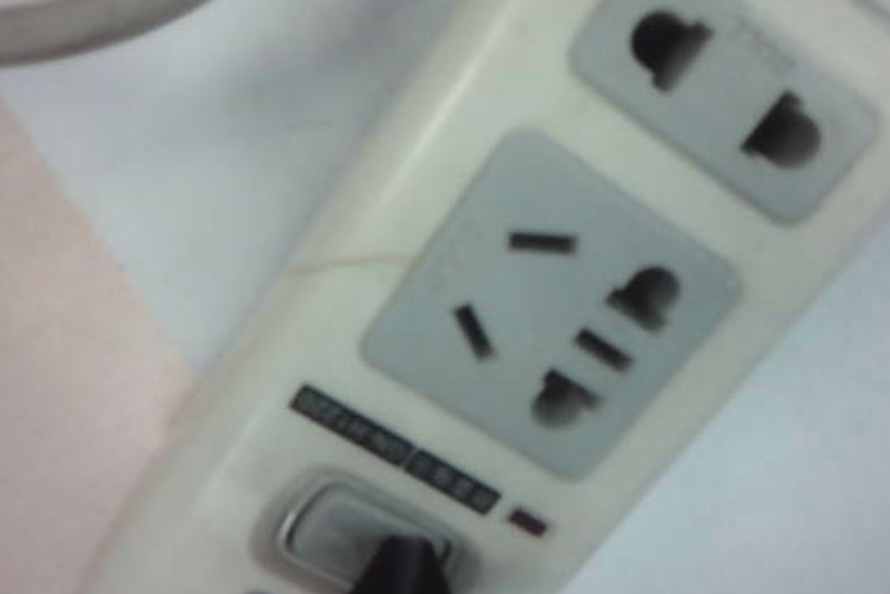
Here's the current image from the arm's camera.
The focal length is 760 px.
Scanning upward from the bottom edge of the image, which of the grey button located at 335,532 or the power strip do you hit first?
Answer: the grey button
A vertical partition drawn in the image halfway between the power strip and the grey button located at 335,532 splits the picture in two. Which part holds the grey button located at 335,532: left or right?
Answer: left
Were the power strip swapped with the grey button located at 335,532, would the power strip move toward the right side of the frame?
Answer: no
